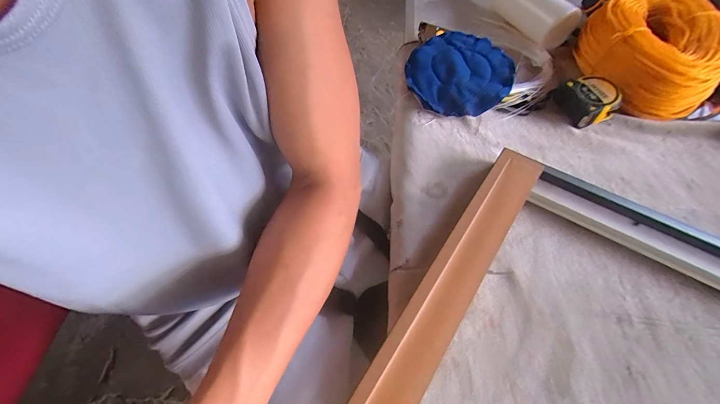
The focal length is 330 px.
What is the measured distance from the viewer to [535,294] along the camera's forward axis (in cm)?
33.7

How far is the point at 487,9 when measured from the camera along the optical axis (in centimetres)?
63.2

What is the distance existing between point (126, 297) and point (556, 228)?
1.403ft

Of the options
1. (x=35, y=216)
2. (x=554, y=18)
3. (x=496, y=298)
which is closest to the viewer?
(x=35, y=216)

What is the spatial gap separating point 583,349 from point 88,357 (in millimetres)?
1247

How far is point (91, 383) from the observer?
95.2cm

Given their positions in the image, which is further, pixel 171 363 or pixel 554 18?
pixel 554 18

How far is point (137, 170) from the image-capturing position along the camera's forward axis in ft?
0.65

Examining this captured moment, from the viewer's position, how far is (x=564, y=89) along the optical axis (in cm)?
48.2

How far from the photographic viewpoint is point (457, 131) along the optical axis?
46.9 centimetres

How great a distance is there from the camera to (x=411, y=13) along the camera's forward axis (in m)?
0.65

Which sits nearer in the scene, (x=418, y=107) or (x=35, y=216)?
(x=35, y=216)

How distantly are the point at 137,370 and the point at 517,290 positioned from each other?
43.01 inches

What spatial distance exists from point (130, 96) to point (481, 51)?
19.38 inches

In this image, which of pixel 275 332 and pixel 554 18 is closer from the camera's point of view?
pixel 275 332

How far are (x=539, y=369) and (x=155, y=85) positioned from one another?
1.194 ft

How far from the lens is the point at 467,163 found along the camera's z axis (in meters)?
0.43

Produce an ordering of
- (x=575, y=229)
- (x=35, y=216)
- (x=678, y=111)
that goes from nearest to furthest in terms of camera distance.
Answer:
1. (x=35, y=216)
2. (x=575, y=229)
3. (x=678, y=111)

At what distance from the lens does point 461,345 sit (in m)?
0.31

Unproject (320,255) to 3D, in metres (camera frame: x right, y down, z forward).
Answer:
(-0.030, 0.041, 0.259)

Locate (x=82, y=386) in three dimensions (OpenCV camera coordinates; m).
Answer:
(-0.787, 0.523, 0.947)

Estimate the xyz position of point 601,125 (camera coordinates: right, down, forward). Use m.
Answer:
(0.344, -0.110, 0.476)

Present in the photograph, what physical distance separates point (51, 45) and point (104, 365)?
46.02 inches
